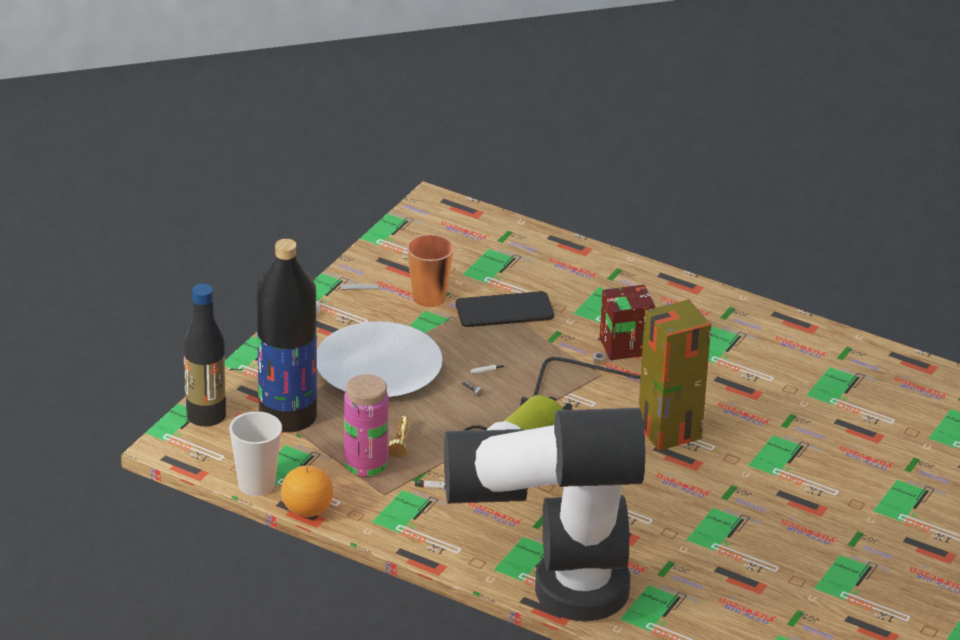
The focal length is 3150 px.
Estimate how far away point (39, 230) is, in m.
6.779
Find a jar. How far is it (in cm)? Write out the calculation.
Position in the image: (366, 425)
Edge pixels: (366, 374), (366, 476)
Span in pixels = 476 - 374 = 102 px
Actual span ~ 15.6 cm
Distance = focal length * actual span / span in pixels = 3150 * 15.6 / 102 = 481.8 cm
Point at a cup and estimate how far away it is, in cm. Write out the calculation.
Position in the image: (256, 451)
Edge pixels: (256, 412), (256, 495)
Span in pixels = 495 - 412 = 83 px
Actual span ~ 12.1 cm
Distance = focal length * actual span / span in pixels = 3150 * 12.1 / 83 = 459.2 cm
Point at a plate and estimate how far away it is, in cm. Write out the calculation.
Position in the image: (380, 356)
Edge pixels: (317, 359), (441, 359)
Span in pixels = 441 - 317 = 124 px
Actual span ~ 19.1 cm
Distance = focal length * actual span / span in pixels = 3150 * 19.1 / 124 = 485.2 cm
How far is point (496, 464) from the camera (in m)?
4.340
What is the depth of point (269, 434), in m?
4.596
